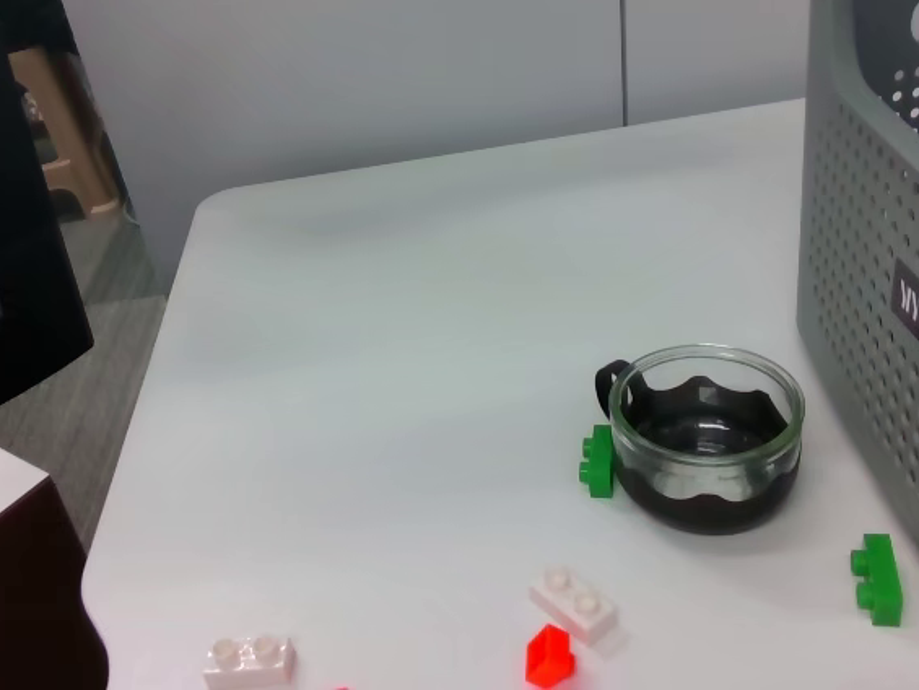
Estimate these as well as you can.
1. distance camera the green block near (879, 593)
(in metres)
That's 0.352 m.
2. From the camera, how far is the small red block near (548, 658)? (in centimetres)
Estimated at 35.1 cm.
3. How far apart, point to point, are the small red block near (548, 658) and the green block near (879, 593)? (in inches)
~4.7 in
